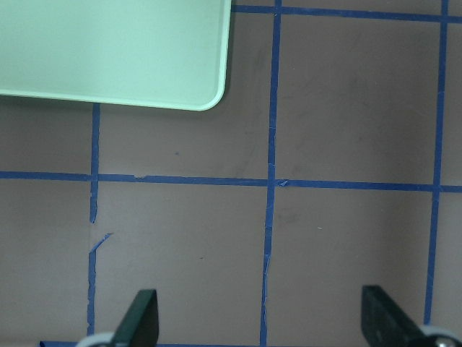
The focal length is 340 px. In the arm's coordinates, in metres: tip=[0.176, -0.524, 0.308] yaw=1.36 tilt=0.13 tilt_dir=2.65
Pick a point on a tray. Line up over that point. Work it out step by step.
Tray: at (109, 50)
Going straight down, the gripper lands at: (235, 221)
Offset right in the picture: about -0.167 m
Offset up in the picture: about 0.235 m
Picture right, in the arm's axes = (cos(yaw), sin(yaw)) = (cos(1.36), sin(1.36)) = (0.209, 0.978)
Picture up, in the arm's axes = (-sin(yaw), cos(yaw)) = (-0.978, 0.209)
Move = offset right * picture right + offset up * picture up = -0.167 * (0.209, 0.978) + 0.235 * (-0.978, 0.209) = (-0.265, -0.114) m
Goal = tip + move = (0.176, -0.524) + (-0.265, -0.114) = (-0.089, -0.638) m
Length of the move = sqrt((-0.265)^2 + (-0.114)^2) = 0.288 m
Lined up before the move (within 0.02 m)? 0.288 >= 0.02, so no
